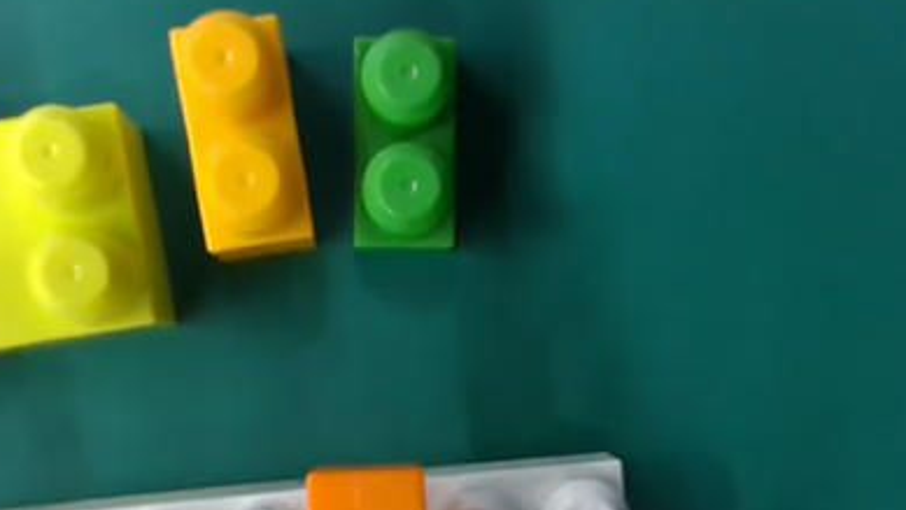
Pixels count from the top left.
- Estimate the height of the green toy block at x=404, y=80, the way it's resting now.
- 39 mm
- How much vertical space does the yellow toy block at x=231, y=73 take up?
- 58 mm
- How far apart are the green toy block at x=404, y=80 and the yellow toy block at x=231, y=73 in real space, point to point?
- 51 mm
